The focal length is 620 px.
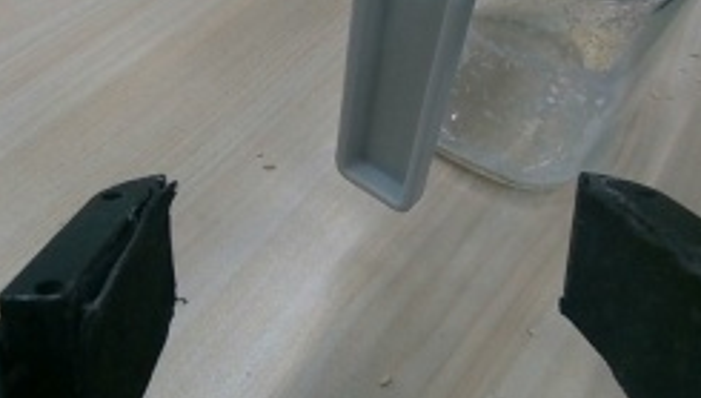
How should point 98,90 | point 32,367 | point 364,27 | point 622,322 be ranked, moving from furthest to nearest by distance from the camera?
point 98,90
point 364,27
point 622,322
point 32,367

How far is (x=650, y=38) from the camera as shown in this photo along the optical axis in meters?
0.141

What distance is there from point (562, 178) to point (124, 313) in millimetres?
136

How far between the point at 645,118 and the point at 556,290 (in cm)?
7.4

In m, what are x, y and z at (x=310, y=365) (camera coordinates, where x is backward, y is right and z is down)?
(-0.147, -0.010, 0.039)

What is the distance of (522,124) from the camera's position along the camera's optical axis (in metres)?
0.164

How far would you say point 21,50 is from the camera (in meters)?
0.205

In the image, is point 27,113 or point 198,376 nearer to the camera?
point 198,376

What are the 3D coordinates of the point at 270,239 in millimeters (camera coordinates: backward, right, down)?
(-167, -22, 11)

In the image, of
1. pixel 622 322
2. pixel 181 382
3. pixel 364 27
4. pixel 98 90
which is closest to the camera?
pixel 622 322

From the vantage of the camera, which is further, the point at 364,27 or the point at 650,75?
the point at 650,75

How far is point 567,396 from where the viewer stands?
14.6 centimetres

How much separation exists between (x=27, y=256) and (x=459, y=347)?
113 mm

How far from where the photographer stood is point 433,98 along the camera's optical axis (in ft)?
0.398

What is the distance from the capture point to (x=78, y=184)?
174 mm

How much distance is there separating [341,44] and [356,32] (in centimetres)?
9.5

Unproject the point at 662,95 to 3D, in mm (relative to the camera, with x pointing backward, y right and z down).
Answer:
(-206, 102, -34)

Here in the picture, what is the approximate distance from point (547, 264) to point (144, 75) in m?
0.137

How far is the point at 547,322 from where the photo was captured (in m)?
0.157

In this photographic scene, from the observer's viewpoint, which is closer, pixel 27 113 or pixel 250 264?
pixel 250 264

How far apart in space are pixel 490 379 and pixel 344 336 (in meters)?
0.035

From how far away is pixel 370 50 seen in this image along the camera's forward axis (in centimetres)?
12.4

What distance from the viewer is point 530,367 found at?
0.491 ft
